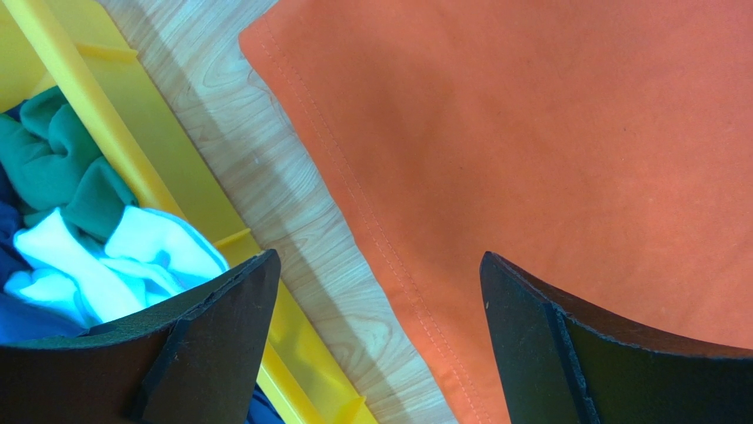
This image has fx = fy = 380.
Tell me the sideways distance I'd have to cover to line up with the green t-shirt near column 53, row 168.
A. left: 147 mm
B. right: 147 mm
A
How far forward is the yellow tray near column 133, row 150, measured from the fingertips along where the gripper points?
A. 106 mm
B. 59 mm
B
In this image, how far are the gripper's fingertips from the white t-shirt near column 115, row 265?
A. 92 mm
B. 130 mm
B
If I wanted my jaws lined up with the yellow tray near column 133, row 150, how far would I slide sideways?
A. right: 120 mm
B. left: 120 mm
B
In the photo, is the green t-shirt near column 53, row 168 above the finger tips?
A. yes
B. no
A
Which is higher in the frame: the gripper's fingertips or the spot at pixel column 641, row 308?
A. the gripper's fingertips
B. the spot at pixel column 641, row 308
A
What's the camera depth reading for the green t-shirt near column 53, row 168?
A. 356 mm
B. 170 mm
B
